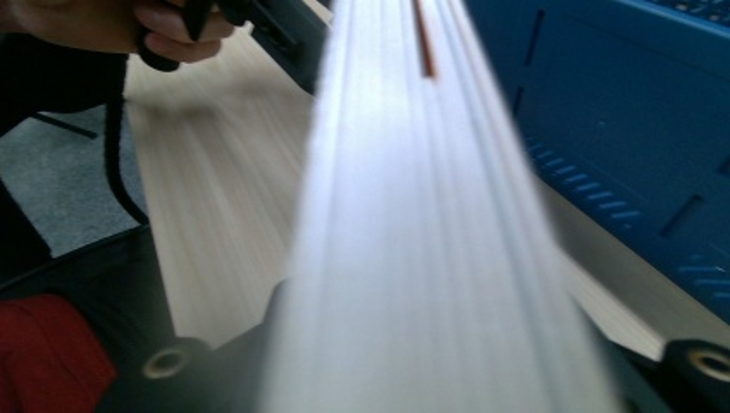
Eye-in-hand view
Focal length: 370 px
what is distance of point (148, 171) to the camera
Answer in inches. 8.9
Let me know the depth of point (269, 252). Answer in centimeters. 18.1
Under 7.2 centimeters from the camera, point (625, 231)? No
